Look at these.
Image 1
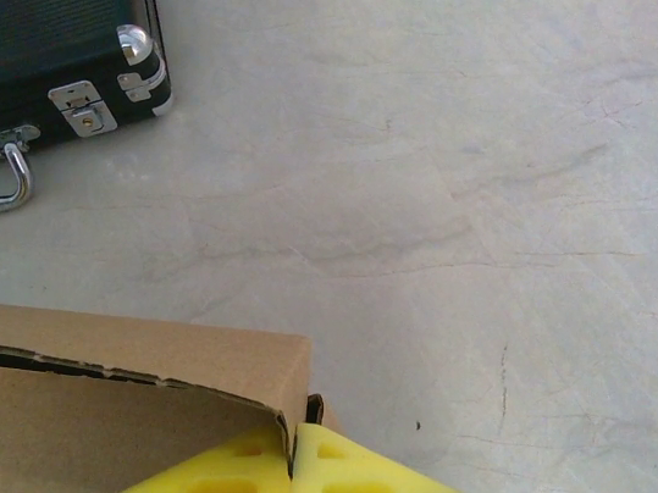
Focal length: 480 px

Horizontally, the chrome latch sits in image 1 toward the left.
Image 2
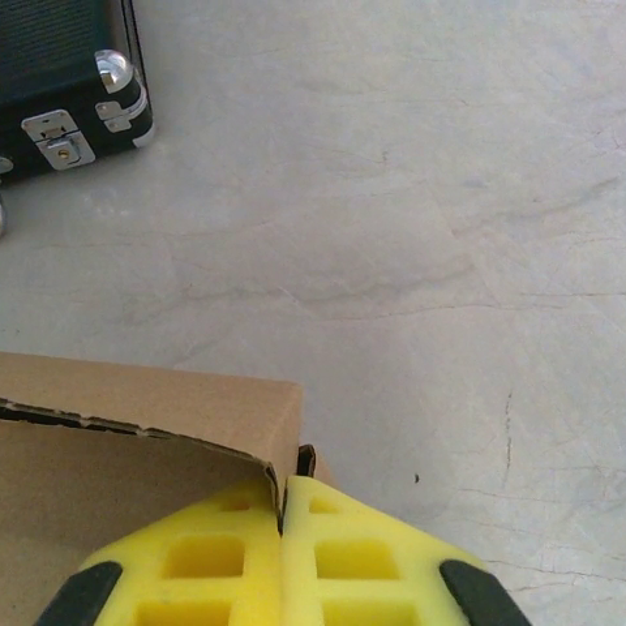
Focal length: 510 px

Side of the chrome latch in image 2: left.
